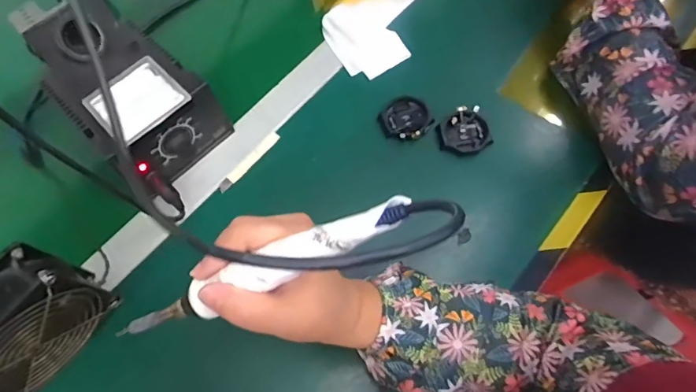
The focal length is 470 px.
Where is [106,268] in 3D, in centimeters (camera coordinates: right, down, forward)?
(-23.1, 7.0, 44.5)

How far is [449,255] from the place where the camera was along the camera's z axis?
17.55 inches

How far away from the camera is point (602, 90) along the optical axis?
1.521 feet

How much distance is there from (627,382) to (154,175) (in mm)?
418

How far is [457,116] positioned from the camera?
1.625ft

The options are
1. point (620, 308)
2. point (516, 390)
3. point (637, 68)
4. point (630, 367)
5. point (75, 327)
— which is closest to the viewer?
point (630, 367)

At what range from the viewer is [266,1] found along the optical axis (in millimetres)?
756

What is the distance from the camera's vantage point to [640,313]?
1.074m

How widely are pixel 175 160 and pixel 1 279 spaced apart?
0.178 metres

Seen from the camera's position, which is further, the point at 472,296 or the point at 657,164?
the point at 657,164

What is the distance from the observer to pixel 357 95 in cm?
52.2

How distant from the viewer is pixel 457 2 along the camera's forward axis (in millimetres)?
577

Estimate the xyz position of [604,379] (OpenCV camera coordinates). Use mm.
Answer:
(157, 113, 285)

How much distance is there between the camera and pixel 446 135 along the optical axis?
0.493 metres

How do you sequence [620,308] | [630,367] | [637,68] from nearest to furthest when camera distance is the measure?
1. [630,367]
2. [637,68]
3. [620,308]

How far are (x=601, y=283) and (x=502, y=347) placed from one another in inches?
35.19

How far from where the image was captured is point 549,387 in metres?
0.316

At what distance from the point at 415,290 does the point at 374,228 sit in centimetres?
12.3

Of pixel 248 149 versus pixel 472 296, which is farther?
pixel 248 149

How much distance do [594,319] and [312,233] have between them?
0.769 feet

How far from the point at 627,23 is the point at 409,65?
21.7 cm

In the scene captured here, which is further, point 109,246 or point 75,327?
point 109,246

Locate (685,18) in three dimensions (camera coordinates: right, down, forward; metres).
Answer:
(0.483, -0.254, 0.667)
